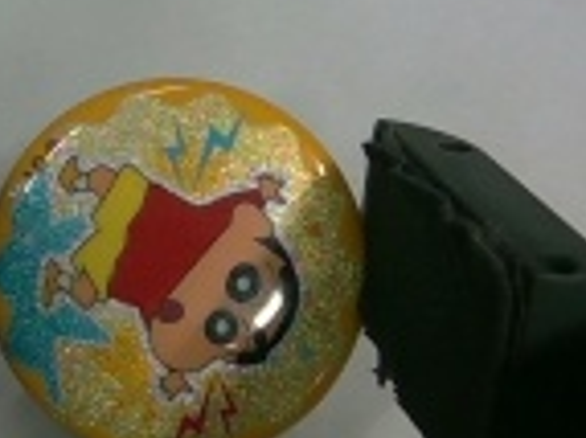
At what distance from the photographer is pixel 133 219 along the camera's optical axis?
0.293 ft

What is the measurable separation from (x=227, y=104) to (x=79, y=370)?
3.1 centimetres

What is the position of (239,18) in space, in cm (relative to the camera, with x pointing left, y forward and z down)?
(0.9, 15.4, -3.5)

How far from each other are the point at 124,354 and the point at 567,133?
0.333 ft

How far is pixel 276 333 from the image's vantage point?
9.2 cm

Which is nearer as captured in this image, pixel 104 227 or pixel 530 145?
pixel 104 227

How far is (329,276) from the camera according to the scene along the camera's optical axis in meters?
0.094

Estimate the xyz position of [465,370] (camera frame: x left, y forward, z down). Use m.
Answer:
(-0.013, 0.079, 0.012)

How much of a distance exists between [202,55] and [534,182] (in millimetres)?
59

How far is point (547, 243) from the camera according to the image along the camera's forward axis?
0.253ft

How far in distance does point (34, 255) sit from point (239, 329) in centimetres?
2.2

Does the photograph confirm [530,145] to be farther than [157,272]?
Yes

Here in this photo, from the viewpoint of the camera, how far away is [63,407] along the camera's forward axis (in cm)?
8.8

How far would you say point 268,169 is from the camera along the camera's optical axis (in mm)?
92

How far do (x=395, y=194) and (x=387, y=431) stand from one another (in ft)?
0.196

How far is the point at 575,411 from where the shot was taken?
0.076 meters

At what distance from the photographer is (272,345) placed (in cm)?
9.2

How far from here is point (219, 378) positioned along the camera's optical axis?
9.0cm

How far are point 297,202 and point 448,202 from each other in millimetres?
16

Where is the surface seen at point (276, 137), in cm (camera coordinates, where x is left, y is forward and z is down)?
(0.2, 9.3, -0.8)
